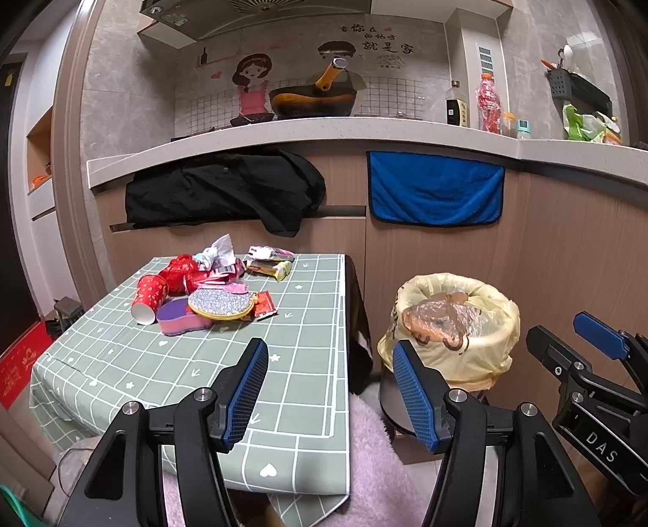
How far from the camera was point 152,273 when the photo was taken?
586mm

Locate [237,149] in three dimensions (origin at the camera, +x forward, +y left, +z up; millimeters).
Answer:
(568, 211, 279)

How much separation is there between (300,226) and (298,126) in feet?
0.80

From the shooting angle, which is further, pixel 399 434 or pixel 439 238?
pixel 439 238

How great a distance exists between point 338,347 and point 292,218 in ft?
1.17

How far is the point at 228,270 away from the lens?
0.45m

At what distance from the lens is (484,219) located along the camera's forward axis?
0.57 m

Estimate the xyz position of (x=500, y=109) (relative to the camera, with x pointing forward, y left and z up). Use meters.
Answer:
(0.624, -0.599, 0.540)

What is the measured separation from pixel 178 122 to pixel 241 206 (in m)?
0.95

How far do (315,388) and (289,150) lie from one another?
51.1 cm

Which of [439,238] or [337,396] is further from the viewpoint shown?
[439,238]

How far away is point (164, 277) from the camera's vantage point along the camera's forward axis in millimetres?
452

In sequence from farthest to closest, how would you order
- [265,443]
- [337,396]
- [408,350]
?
[337,396] > [265,443] > [408,350]

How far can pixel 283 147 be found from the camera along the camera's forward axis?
0.57m

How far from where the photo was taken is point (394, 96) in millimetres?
953

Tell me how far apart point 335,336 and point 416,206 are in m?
0.38

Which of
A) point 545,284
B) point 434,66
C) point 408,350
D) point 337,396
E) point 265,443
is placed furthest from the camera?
point 434,66

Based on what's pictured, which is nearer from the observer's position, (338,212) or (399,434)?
(399,434)

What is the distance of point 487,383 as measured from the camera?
0.33 metres

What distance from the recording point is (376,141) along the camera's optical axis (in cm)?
54.2

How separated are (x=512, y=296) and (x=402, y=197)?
40.8 cm

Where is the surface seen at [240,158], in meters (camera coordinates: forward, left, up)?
(0.567, 0.202, 0.254)

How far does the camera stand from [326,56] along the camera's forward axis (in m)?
0.91
